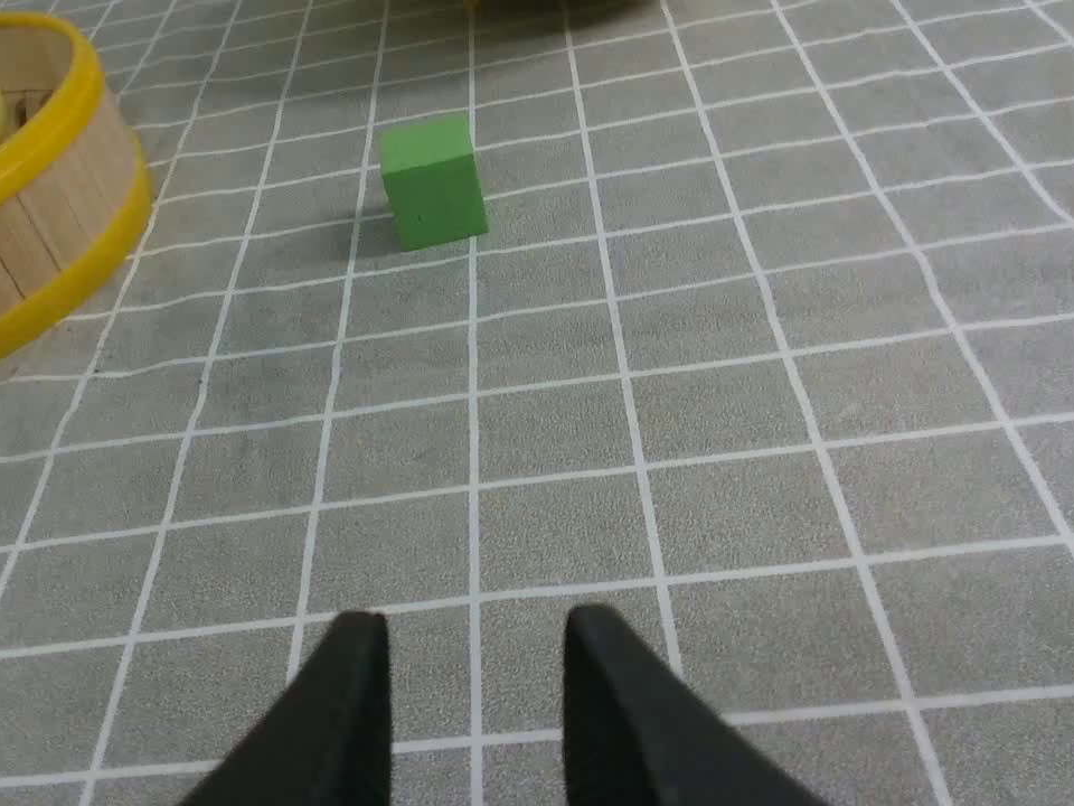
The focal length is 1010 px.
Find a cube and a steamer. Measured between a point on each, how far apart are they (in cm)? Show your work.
Cube: pixel (432, 178), depth ~ 37.8 cm
Steamer: pixel (29, 213), depth ~ 39.0 cm
Offset across the image ~ 15.4 cm
Depth offset = 39.0 - 37.8 = 1.2 cm
Straight-line distance = sqrt(offset across the image**2 + depth offset**2) = sqrt(15.4**2 + 1.2**2) = 15.4 cm
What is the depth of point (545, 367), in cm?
33.3
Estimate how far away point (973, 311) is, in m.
0.311
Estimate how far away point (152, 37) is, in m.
0.629
